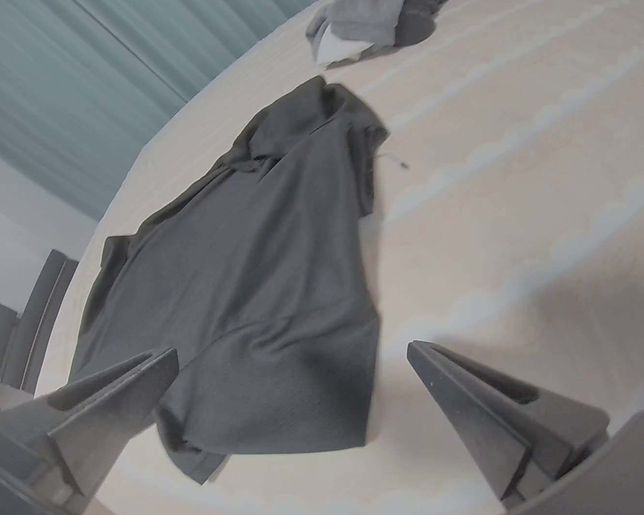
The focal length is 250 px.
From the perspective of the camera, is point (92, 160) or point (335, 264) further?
point (92, 160)

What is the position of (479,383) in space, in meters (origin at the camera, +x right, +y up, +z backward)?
(0.046, -0.037, -0.065)

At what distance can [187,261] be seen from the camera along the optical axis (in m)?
0.247

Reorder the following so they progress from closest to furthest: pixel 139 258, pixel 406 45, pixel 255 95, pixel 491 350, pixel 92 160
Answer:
pixel 491 350 < pixel 406 45 < pixel 139 258 < pixel 255 95 < pixel 92 160

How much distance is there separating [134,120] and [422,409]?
6.366 ft

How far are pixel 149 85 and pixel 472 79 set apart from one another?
67.29 inches

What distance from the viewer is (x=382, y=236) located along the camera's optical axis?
0.153 metres

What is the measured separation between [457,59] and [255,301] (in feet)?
0.904

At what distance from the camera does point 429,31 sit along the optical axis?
217 mm

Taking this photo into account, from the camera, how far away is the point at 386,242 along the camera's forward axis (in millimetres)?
150

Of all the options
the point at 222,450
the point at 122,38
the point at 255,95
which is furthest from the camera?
the point at 122,38

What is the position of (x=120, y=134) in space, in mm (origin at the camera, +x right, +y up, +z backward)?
(-1380, 826, -1269)

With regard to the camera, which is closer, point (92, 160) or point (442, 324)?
point (442, 324)

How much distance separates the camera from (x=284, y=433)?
118mm

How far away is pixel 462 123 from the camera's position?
0.155m

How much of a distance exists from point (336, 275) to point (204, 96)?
0.984 metres

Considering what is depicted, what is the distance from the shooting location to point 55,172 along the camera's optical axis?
51.90 inches

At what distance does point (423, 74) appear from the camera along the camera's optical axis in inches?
7.72

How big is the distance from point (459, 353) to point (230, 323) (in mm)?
140

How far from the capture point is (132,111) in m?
1.172

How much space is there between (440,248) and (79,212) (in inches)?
113.33

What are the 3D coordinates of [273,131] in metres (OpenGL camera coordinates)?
(-0.043, 0.117, -0.214)

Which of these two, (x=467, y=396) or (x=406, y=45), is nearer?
(x=467, y=396)
